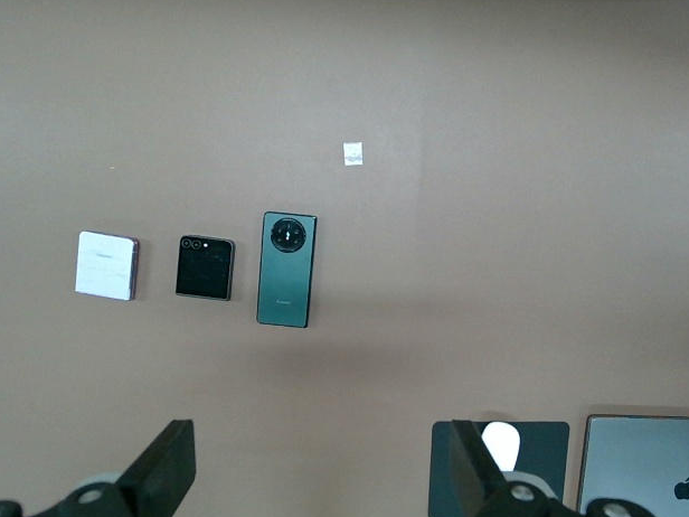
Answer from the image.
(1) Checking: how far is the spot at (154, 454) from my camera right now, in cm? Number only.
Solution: 12.4
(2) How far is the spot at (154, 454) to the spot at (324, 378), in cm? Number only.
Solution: 51.2
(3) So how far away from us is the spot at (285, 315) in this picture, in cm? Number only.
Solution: 59.9
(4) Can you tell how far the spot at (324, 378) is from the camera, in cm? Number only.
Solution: 62.2
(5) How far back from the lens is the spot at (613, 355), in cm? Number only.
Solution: 62.0
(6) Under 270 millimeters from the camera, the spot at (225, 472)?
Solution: No.
